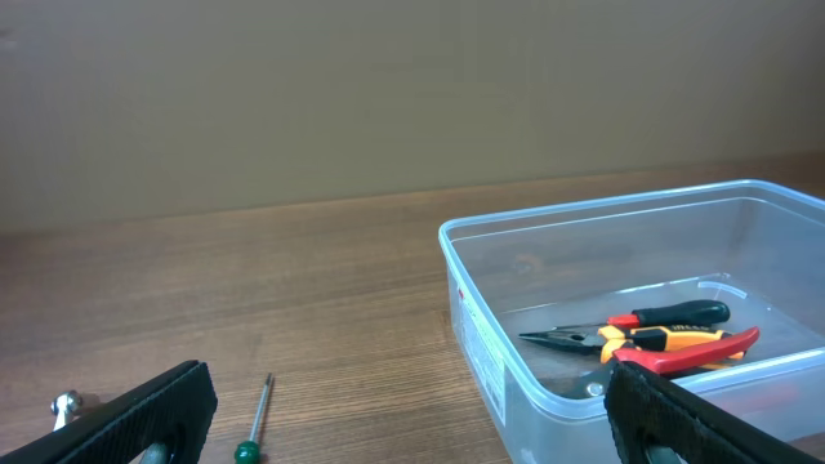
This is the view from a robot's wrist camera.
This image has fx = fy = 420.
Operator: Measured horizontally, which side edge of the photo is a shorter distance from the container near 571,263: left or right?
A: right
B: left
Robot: A
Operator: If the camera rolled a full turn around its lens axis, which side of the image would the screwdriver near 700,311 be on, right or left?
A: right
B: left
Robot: A
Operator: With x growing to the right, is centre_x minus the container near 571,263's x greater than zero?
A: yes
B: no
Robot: B
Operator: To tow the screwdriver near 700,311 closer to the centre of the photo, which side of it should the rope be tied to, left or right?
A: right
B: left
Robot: B
